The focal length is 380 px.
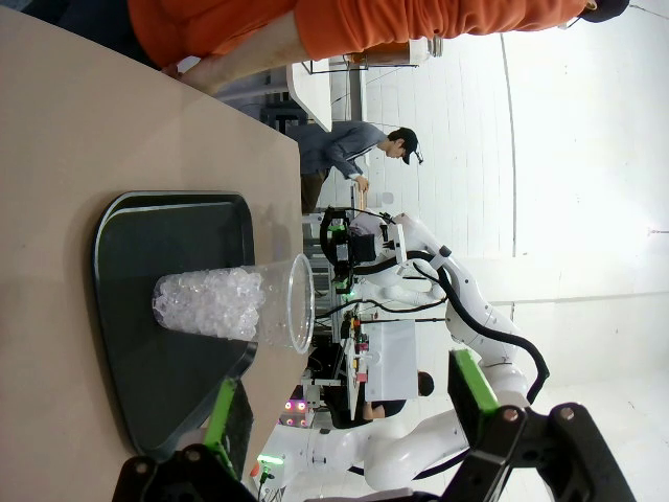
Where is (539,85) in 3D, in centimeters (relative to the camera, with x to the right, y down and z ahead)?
(230.4, -220.9, 367.0)

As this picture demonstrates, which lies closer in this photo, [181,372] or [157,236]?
[157,236]

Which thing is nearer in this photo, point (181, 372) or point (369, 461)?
point (181, 372)

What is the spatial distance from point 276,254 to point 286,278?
43.8 centimetres

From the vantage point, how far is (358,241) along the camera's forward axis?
73.6 centimetres

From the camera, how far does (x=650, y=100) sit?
134.39 inches

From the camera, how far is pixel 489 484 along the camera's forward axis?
0.077m

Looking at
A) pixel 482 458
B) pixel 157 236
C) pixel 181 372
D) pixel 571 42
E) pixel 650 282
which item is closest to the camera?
pixel 482 458

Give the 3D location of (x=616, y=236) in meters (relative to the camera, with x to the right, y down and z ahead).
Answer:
(3.434, -0.445, 3.907)

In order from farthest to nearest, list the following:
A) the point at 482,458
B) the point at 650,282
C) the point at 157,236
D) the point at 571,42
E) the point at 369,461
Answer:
1. the point at 650,282
2. the point at 571,42
3. the point at 369,461
4. the point at 157,236
5. the point at 482,458

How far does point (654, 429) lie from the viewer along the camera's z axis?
3136mm

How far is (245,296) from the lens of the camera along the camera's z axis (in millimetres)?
314

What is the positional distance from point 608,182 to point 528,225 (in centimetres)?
127.0

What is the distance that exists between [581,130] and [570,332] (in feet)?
8.343

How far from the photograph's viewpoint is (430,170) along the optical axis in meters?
4.105

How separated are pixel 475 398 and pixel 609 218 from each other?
16.521 feet

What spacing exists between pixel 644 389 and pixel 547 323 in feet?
6.087

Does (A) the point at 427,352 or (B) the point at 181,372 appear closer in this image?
(B) the point at 181,372

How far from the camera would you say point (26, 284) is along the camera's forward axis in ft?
0.630

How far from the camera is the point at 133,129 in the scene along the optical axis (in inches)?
11.59

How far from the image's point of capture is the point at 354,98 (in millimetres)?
3812

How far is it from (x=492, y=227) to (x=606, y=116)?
214.5 cm

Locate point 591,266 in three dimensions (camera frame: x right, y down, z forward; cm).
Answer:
(308.5, -7.3, 403.9)
